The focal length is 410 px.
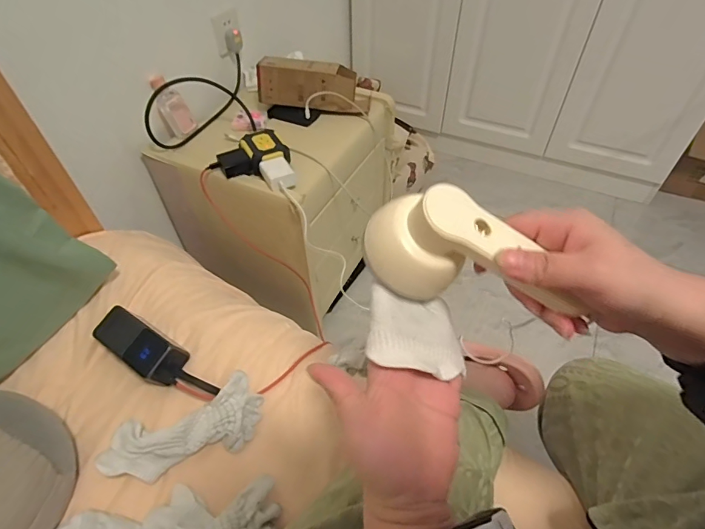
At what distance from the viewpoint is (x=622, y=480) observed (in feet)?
1.422

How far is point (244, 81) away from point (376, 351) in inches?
42.86

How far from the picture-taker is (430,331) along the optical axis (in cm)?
32.1

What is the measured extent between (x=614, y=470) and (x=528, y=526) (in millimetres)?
113

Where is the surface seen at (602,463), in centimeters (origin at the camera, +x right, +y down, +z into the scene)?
(28.6, 22.7, 47.2)

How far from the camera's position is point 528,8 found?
1.358 metres

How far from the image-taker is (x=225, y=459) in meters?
0.490

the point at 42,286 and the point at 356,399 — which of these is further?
the point at 42,286

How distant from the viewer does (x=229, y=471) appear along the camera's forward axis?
482 millimetres

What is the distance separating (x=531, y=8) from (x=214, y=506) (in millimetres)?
1602

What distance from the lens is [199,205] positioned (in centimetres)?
96.2

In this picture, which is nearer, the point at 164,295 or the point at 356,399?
the point at 356,399

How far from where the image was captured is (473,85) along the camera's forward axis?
61.19 inches

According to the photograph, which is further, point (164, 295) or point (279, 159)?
point (279, 159)

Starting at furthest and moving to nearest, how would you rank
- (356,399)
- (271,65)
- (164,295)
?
(271,65), (164,295), (356,399)

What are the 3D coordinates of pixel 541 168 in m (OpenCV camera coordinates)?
(0.742, -0.377, 1.631)

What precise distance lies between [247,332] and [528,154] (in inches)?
55.50

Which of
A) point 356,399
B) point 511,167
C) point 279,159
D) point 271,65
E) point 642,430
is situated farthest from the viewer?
point 511,167

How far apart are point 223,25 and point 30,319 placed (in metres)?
0.821

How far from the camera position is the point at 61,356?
22.84 inches

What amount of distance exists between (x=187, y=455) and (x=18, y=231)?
345 millimetres

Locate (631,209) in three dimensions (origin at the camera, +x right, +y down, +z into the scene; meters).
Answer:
(1.032, -0.201, 1.528)

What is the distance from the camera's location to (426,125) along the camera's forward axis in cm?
168.7
